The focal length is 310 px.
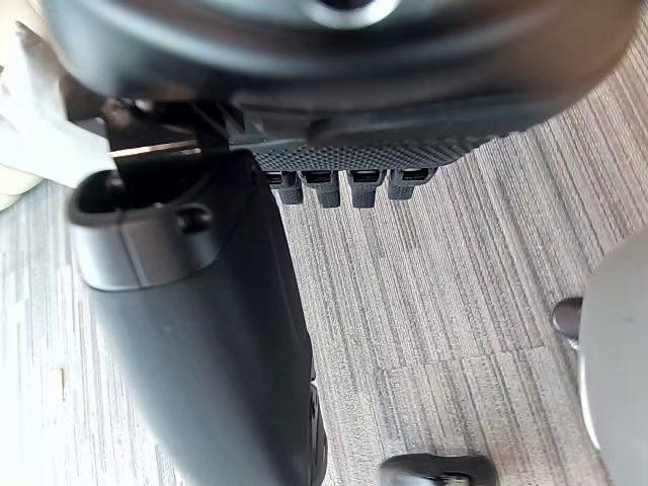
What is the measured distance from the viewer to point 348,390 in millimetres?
609

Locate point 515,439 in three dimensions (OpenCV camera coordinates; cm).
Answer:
(29.9, 31.1, 49.2)

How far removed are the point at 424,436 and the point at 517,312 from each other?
0.273m

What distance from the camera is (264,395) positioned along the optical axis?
6.0 centimetres

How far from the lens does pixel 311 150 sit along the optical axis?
0.073 meters

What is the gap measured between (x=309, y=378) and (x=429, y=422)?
1.868ft

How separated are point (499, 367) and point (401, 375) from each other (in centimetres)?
16.7

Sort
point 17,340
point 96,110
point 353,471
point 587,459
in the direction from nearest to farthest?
point 96,110 < point 587,459 < point 353,471 < point 17,340

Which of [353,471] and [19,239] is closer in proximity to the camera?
[353,471]

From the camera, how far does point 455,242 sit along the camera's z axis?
567mm

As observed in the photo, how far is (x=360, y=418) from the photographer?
59.2 centimetres

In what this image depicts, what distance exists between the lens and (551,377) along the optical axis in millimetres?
485

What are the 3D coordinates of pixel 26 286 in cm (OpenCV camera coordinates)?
(-117.7, 14.7, 116.3)

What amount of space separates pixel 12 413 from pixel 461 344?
5.219 ft

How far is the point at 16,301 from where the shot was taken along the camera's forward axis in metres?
1.183

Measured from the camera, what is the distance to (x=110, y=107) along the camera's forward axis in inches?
1.89

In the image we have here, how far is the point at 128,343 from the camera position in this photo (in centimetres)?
4.7

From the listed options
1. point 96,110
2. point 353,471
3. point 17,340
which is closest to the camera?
point 96,110

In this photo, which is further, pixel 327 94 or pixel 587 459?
pixel 587 459

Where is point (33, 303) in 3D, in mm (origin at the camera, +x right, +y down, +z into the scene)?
(-1112, 207, 1126)

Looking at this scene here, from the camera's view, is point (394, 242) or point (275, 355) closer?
point (275, 355)

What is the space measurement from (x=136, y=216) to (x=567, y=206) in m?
0.633

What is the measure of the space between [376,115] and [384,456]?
2.173 feet
